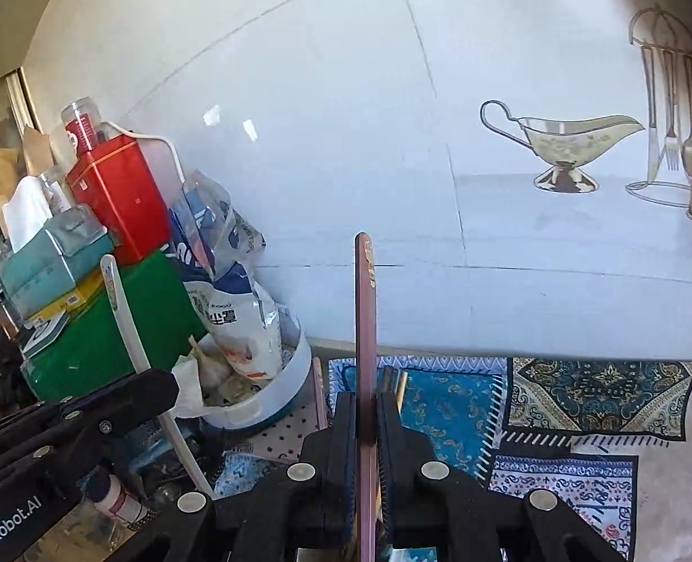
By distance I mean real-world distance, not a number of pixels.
Straight-line distance, point 274,314 to point 317,343: 14.9 centimeters.
The camera depth at point 139,307 is 43.4 centimeters.
Point 274,314 sits 37.3 centimeters from the camera.
